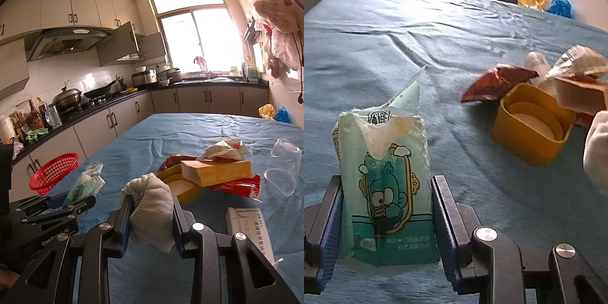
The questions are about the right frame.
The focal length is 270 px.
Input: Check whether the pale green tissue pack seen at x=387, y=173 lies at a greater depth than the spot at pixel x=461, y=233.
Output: Yes.
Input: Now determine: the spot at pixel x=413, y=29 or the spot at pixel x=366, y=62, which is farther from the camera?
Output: spot at pixel x=413, y=29
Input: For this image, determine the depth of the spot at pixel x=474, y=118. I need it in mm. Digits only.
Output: 242
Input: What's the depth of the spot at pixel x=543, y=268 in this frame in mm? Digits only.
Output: 78
